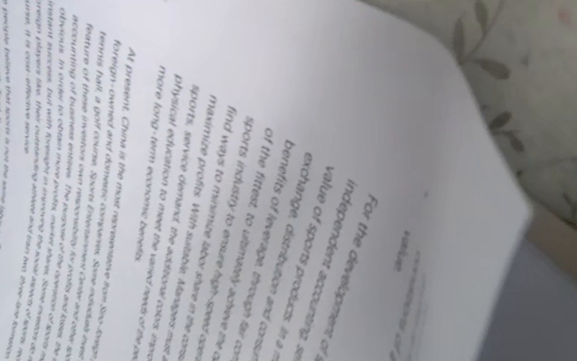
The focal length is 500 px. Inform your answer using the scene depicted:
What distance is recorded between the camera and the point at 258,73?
124mm

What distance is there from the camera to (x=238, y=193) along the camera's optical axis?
0.135 m

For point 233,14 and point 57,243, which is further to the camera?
point 57,243

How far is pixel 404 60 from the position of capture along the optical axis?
0.099 metres

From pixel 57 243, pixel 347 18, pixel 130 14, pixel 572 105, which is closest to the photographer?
pixel 572 105

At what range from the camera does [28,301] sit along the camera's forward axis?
0.701 ft

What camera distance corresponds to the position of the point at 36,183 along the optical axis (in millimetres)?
198

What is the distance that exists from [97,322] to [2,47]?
9.3 cm

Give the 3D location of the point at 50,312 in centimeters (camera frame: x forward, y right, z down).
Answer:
(20.5, -8.0, 4.3)

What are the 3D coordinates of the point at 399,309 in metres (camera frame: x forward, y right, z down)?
(0.109, 0.025, 0.026)

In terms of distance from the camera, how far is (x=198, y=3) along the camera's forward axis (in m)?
0.133

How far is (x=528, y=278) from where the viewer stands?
0.088m

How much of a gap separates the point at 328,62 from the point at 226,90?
31mm

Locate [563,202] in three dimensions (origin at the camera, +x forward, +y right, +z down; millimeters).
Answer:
(83, 49, 4)

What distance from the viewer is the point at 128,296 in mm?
173

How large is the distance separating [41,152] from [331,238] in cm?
11.9

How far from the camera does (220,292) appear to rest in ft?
0.477

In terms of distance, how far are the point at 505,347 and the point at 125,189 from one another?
0.387 feet

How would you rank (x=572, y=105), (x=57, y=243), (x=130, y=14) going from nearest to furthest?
(x=572, y=105)
(x=130, y=14)
(x=57, y=243)

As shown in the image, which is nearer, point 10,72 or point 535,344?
point 535,344

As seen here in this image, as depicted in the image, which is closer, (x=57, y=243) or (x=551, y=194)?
(x=551, y=194)

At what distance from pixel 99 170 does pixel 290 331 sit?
0.080 meters

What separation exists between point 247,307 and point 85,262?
7.1 cm
